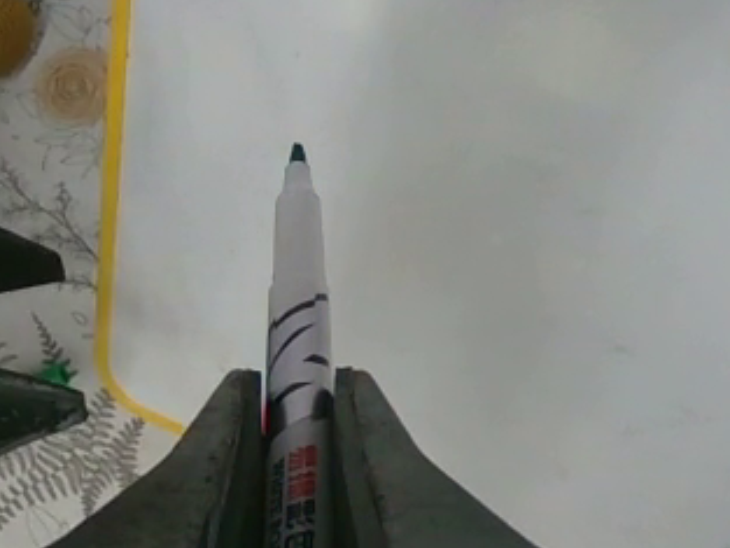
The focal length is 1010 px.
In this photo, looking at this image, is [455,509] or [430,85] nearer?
[455,509]

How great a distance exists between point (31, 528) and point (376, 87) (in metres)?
0.267

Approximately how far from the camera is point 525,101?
0.284 metres

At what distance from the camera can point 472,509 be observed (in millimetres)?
94

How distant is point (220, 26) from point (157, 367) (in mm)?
156

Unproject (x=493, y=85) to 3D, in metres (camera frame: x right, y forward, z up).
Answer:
(0.035, 0.284, 0.053)

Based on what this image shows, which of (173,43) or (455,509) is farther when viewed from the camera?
(173,43)

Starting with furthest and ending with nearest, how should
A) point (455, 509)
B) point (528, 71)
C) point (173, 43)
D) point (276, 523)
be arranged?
point (173, 43) > point (528, 71) > point (276, 523) > point (455, 509)

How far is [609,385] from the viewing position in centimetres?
33.3

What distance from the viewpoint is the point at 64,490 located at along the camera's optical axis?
441 mm

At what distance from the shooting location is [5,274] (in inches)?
15.34

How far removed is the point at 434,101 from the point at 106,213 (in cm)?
13.4

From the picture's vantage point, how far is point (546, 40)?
0.892 ft

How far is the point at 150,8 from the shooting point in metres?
0.303

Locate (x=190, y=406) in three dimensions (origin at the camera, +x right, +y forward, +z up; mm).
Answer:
(-72, 410, -54)

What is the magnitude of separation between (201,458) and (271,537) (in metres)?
0.017

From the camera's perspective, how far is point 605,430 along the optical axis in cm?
34.5

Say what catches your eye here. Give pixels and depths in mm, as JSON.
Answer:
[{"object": "grey marker", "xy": [297, 280], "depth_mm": 155}]
